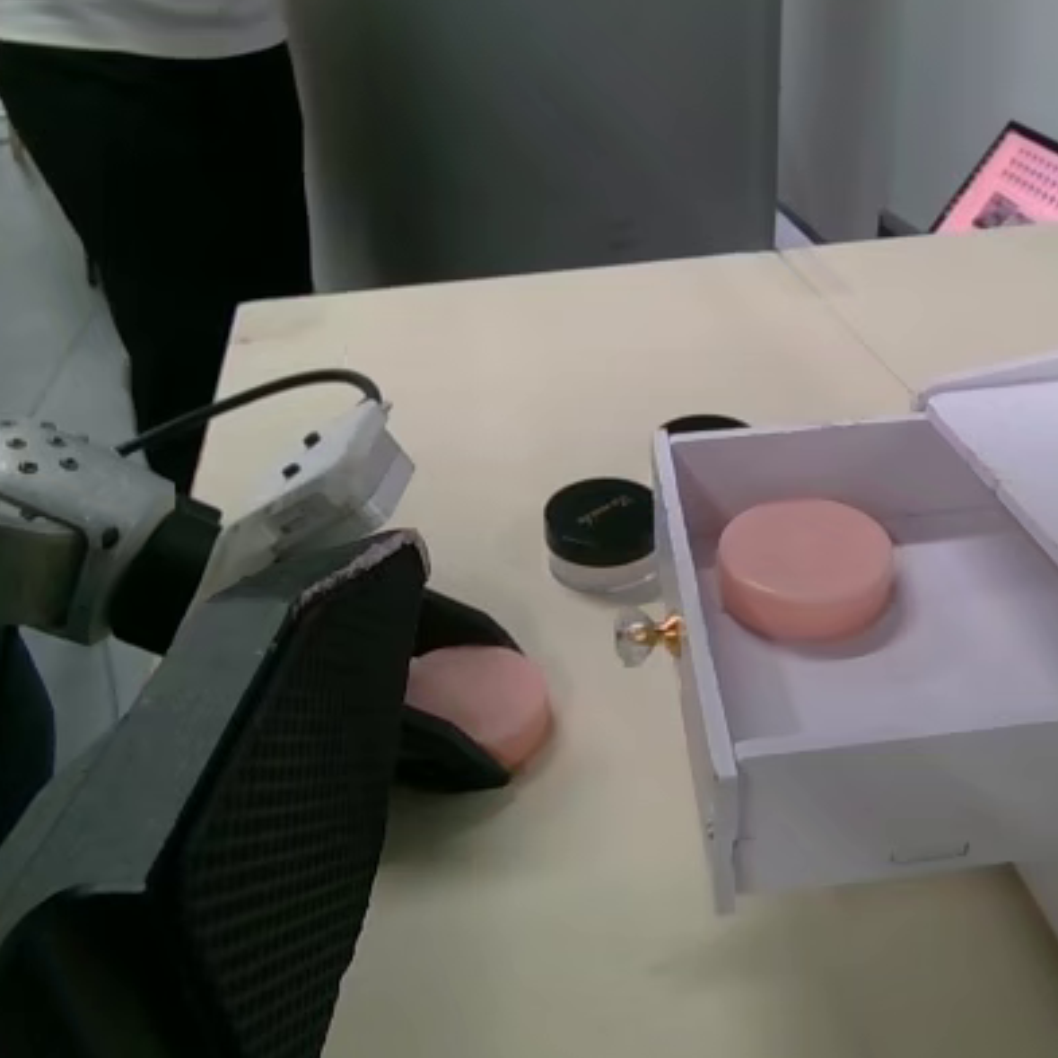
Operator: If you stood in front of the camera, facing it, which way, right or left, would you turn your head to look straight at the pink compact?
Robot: left
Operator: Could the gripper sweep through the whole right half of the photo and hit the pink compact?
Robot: yes
